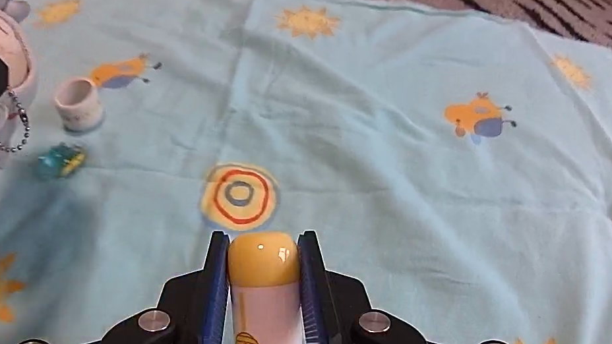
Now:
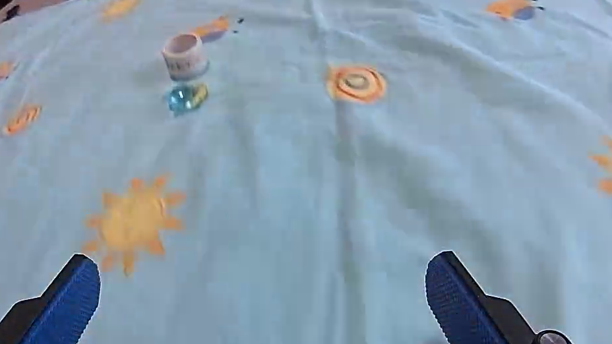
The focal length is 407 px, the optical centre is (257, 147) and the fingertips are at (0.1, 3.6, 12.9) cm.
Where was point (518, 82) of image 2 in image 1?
[435, 242]
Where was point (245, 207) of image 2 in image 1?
[68, 324]
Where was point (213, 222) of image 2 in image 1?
[38, 327]
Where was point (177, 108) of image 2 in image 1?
[51, 170]
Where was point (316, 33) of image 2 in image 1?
[225, 109]
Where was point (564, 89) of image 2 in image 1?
[494, 262]
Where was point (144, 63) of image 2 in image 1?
[47, 97]
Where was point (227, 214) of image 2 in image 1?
[51, 324]
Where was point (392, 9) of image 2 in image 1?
[323, 95]
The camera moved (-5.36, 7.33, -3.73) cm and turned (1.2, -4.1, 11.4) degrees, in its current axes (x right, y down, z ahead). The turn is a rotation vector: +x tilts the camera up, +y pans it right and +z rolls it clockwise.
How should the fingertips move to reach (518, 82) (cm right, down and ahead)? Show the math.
Match in image 1: (435, 242)
Lens distortion: too large to triangulate
Depth by eye ≈ 22.1 cm
Right of the camera ≈ 16.7 cm
Down from the camera ≈ -4.2 cm
From the fingertips = (right, down, depth) − fingertips = (16.7, -4.2, 22.1) − (0.1, 3.6, 12.9) = (16.6, -7.8, 9.2) cm
Is that point where the fingertips would close? no
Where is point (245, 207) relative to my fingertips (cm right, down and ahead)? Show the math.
Match in image 1: (68, 324)
Lens distortion: too large to triangulate
Depth by eye ≈ 20.8 cm
Right of the camera = (x − centre x) × depth / focal length = (245 − 257) × 20.8 / 407 = -0.6 cm
Down from the camera = (y − centre y) × depth / focal length = (207 − 147) × 20.8 / 407 = 3.1 cm
From the fingertips = (right, down, depth) − fingertips = (-0.6, 3.1, 20.8) − (0.1, 3.6, 12.9) = (-0.7, -0.5, 7.9) cm
Is that point where the fingertips would close? no
